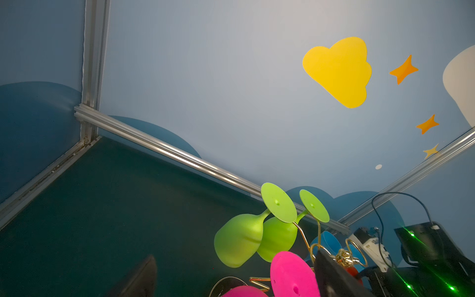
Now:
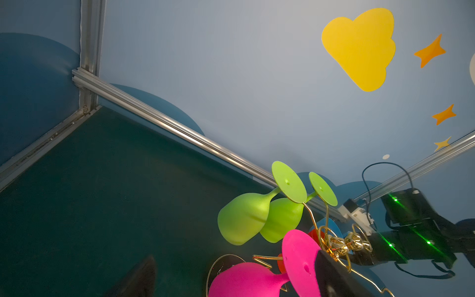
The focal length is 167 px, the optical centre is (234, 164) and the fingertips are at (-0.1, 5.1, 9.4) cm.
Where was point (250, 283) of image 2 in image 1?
out of view
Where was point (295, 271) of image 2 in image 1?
[284, 293]
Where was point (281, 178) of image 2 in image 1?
[271, 199]
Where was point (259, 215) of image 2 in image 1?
[253, 236]
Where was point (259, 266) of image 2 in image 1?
[255, 289]
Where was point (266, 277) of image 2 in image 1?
out of view
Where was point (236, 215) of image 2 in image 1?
[232, 237]
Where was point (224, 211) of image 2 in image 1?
[220, 234]
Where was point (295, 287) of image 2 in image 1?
out of view
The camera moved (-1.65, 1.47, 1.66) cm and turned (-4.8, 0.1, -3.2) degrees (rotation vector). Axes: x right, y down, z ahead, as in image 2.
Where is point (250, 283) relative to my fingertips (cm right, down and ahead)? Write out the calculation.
In image 1: out of view, so can't triangulate
Depth ≈ 21.7 cm
Right of the camera ≈ 2.2 cm
Down from the camera ≈ 14.3 cm
From the fingertips = (right, down, depth) − fingertips = (2.2, 14.3, 21.7) − (-0.1, 5.1, 9.4) = (2.3, 9.2, 12.3) cm
Would closing now pinch that exact spot? no
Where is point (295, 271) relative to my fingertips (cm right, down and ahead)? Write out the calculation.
In image 1: (284, 293)
Lens distortion: small
Corrected for the turn = (284, 293) rotated by (4.8, -0.1, 3.2) degrees = (274, 274)
Shift in x = 274 − 295 = -21 px
Pixels from centre = 274 − 234 = 40 px
Depth = (focal length × move right − pixels from centre × move ahead) / shift = (167 × (-1.65) − 40 × 1.66) / (-21) = (-275.55 − 66.4) / (-21) = -341.95 / (-21) = 16.3 cm
Right of the camera ≈ 6.1 cm
Down from the camera ≈ 9.6 cm
From the fingertips = (right, down, depth) − fingertips = (6.1, 9.6, 16.3) − (-0.1, 5.1, 9.4) = (6.2, 4.5, 6.9) cm
Would closing now pinch that exact spot? no
